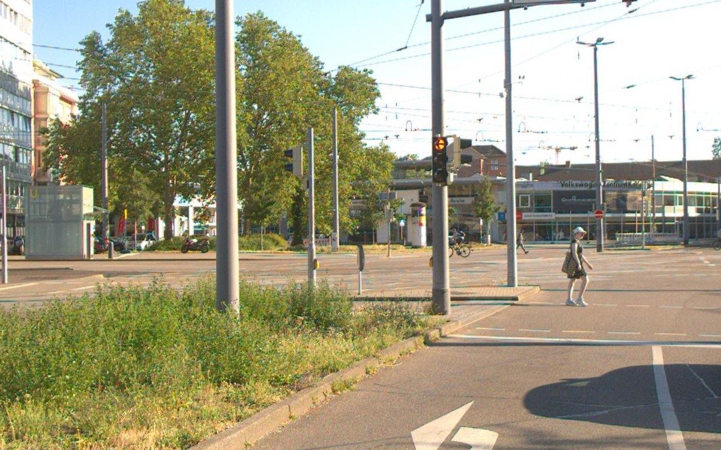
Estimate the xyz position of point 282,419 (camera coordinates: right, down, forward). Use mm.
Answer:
(-591, 1412, 7122)

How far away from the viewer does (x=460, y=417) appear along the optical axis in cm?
772

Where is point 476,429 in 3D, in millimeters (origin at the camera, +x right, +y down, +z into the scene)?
(903, 1513, 7256)

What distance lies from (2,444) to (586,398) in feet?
16.5

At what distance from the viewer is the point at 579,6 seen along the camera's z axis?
16758mm

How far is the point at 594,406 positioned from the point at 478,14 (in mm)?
10361

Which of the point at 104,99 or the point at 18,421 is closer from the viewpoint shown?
the point at 18,421

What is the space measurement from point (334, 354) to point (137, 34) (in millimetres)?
68758

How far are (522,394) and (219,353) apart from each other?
9.37ft

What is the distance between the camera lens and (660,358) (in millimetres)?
11466

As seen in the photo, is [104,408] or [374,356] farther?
[374,356]

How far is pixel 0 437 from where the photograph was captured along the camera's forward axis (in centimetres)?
574

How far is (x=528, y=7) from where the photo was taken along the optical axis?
16910 mm

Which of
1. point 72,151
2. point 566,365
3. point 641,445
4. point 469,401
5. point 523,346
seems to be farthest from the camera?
point 72,151

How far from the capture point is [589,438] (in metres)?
7.07

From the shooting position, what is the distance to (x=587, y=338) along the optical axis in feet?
44.4

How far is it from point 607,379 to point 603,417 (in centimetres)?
209

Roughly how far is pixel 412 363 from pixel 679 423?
3647 millimetres

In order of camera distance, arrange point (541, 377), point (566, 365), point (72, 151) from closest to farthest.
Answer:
point (541, 377)
point (566, 365)
point (72, 151)

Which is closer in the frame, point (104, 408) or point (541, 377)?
point (104, 408)

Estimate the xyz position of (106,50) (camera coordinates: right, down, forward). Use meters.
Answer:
(-20.85, -13.72, 76.82)

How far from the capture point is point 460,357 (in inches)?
445

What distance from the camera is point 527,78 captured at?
78.6 ft
